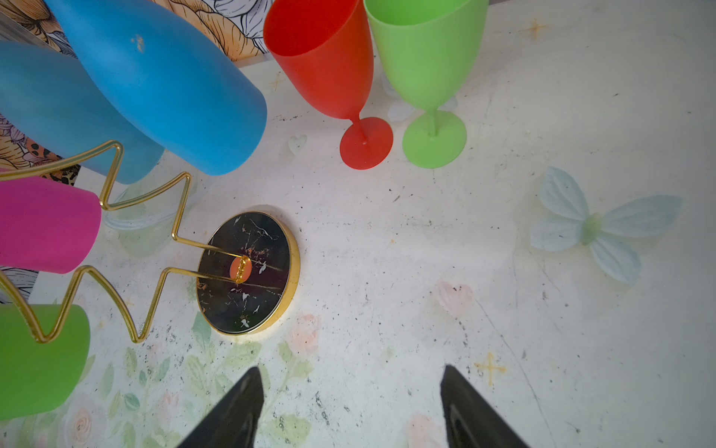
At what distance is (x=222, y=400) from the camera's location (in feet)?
0.250

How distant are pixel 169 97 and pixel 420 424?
318 mm

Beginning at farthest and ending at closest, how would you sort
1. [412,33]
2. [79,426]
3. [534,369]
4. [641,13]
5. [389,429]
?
1. [79,426]
2. [641,13]
3. [389,429]
4. [534,369]
5. [412,33]

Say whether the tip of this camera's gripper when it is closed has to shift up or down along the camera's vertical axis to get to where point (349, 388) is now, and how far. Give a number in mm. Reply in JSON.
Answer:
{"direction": "down", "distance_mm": 102}

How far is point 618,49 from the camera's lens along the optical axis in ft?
0.882

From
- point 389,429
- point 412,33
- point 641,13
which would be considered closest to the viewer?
point 412,33

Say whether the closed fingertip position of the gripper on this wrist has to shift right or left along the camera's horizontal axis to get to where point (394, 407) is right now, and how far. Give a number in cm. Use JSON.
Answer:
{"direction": "right", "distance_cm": 4.5}

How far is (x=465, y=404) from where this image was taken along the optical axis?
0.240ft

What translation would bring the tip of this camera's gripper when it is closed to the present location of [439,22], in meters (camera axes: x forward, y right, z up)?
(0.055, 0.054, 0.170)

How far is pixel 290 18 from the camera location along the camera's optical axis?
21.5 cm

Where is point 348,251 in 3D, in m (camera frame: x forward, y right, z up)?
(0.311, -0.004, -0.017)

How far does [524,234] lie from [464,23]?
0.617ft

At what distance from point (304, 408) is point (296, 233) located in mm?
195

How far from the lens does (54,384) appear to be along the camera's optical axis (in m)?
0.193

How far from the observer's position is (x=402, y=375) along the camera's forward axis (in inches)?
10.14

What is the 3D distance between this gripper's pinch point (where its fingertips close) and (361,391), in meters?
0.201

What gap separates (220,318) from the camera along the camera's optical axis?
0.324 metres

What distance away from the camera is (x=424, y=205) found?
29.4 centimetres

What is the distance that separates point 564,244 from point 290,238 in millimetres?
297

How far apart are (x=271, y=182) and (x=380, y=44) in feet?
0.824

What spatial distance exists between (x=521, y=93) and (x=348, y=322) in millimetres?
319

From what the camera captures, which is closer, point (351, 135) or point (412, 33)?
point (412, 33)

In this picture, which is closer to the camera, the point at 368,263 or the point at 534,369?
the point at 534,369

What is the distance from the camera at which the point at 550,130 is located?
10.63 inches

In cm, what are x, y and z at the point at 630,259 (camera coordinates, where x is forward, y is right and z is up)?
(22.1, 24.8, -1.8)

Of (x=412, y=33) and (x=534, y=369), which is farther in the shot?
(x=534, y=369)

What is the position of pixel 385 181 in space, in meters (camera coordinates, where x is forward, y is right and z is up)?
(0.319, 0.044, 0.066)
